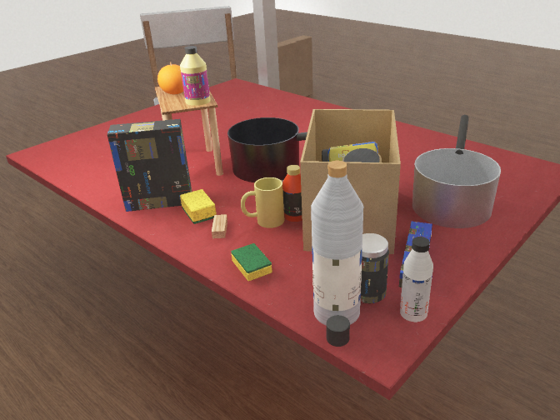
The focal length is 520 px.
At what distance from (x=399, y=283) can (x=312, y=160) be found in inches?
15.70

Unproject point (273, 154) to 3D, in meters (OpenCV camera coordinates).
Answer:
(-0.016, -0.149, 1.409)

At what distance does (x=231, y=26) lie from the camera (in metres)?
2.544

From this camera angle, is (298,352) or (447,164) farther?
(298,352)

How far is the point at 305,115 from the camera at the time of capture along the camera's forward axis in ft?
6.145

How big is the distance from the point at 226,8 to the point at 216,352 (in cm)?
161.3

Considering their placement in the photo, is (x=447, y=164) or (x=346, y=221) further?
(x=447, y=164)

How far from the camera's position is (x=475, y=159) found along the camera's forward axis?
129.9cm

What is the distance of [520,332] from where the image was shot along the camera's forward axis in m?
1.754

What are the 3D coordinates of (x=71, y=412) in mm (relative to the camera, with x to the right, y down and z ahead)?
(-621, 605, 1601)

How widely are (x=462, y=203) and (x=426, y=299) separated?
33.4 cm

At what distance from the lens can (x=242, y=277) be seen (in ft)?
3.610

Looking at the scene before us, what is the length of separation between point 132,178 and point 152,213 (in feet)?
0.329

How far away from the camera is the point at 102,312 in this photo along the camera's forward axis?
6.493ft

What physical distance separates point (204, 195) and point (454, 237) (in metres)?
0.616

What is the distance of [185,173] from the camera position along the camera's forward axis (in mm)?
1324

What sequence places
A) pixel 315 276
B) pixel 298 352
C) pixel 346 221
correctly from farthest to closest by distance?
pixel 298 352
pixel 315 276
pixel 346 221

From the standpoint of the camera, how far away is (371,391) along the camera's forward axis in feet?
5.219

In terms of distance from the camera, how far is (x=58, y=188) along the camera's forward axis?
149.4 cm

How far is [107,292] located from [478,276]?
1488 millimetres

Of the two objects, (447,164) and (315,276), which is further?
(447,164)

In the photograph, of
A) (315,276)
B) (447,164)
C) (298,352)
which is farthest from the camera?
(298,352)

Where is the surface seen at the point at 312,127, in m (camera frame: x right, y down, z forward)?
(0.079, -0.200, 1.261)
